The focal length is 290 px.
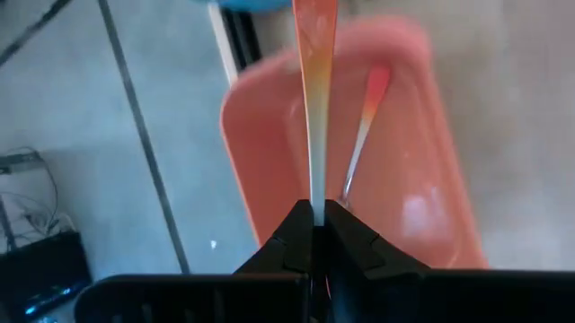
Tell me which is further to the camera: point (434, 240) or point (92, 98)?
point (92, 98)

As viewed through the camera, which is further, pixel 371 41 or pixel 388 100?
pixel 388 100

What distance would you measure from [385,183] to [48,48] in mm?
592

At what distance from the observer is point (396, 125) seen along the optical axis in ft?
0.751

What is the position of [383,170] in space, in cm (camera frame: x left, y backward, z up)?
(-7.7, -24.0, -0.5)

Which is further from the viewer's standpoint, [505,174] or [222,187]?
[222,187]

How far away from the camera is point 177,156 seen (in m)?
0.384

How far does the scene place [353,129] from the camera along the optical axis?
0.244 metres

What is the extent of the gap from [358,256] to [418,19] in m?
0.207

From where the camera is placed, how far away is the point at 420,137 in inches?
8.76

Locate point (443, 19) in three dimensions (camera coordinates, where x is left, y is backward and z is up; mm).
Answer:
(-108, -202, 102)

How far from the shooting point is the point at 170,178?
0.402 meters

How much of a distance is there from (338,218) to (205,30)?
30.4 centimetres

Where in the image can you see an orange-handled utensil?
(314, 100)

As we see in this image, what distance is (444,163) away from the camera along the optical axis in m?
0.218

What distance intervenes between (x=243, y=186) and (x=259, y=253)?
14.3 cm

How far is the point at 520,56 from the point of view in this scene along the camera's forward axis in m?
0.187

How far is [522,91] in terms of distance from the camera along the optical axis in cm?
19.0
